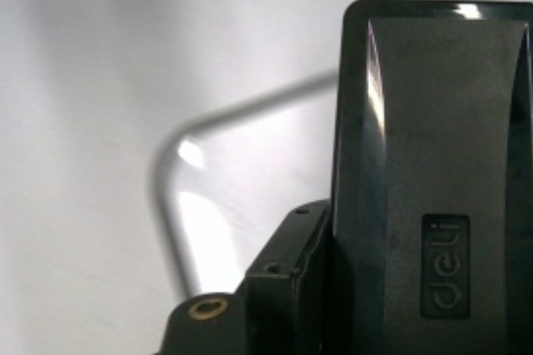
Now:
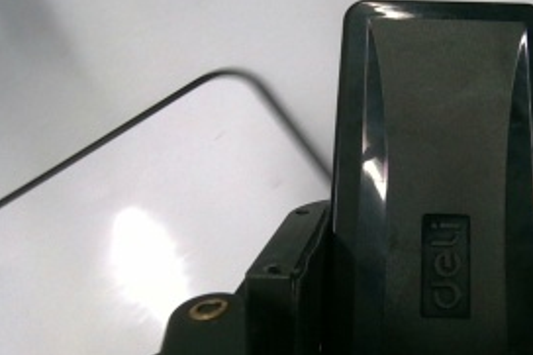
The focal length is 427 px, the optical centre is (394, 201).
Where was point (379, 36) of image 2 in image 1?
moved
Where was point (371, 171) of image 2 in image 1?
moved
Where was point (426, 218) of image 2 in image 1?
moved
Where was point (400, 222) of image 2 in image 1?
moved
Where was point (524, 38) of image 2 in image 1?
moved
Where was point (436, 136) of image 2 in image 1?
moved
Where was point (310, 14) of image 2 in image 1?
out of view
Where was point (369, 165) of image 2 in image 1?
moved
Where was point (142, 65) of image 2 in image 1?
out of view
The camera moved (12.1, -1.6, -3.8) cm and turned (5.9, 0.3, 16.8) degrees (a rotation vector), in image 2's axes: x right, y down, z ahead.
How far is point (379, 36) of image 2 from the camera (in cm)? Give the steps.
Match in image 1: it moved, so can't triangulate
Estimated depth ≈ 8.8 cm
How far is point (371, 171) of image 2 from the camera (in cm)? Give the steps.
Match in image 1: it moved, so can't triangulate
Estimated depth ≈ 8.2 cm
